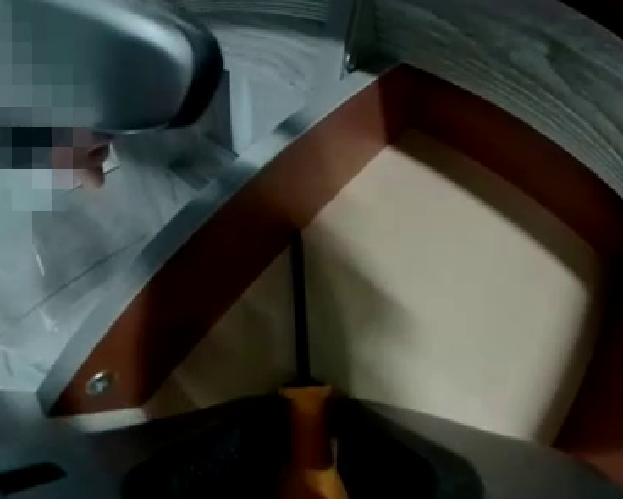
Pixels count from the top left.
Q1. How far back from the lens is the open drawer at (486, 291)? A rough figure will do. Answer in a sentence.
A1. Its depth is about 4 inches.

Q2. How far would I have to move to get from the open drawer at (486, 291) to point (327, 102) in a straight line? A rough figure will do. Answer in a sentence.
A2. My estimate is 4 inches.

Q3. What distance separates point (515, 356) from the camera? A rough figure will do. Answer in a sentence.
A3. Point (515, 356) sits about 4 inches away.

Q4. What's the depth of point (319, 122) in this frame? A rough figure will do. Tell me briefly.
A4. 4 inches.

